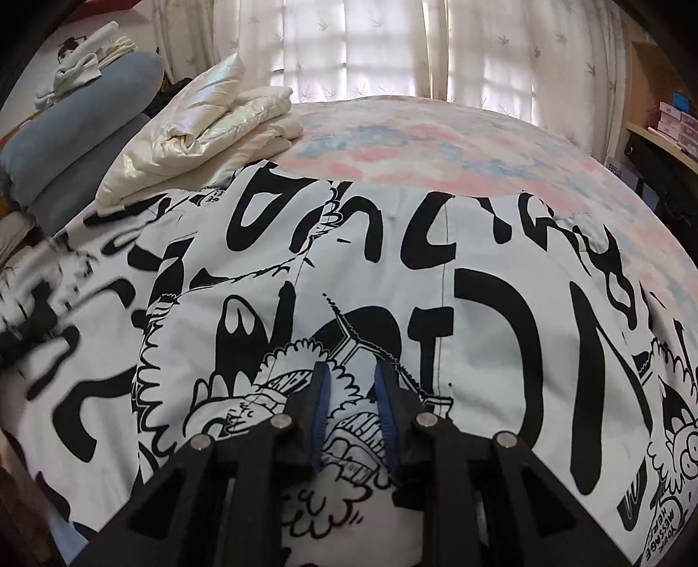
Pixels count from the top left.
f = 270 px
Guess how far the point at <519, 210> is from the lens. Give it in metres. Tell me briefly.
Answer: The estimated depth of the point at <519, 210> from the camera is 0.167 metres.
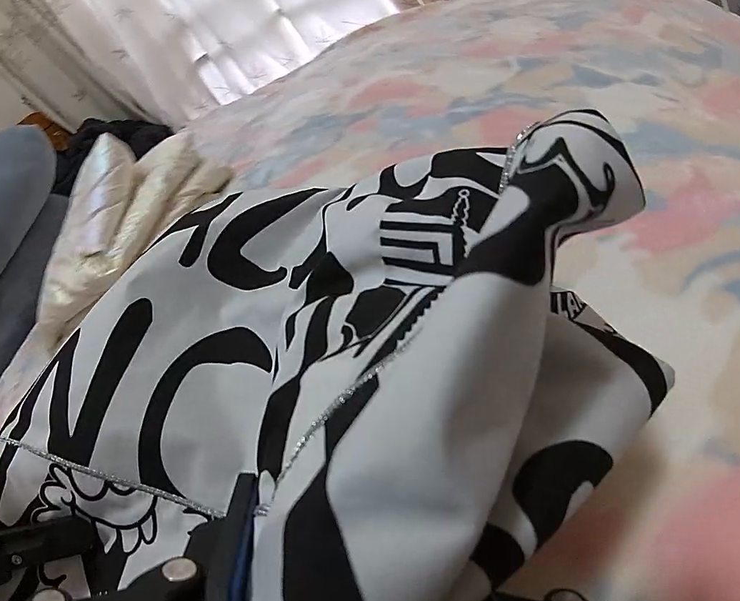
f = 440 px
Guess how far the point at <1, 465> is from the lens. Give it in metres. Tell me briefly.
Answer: The estimated depth of the point at <1, 465> from the camera is 0.147 metres.
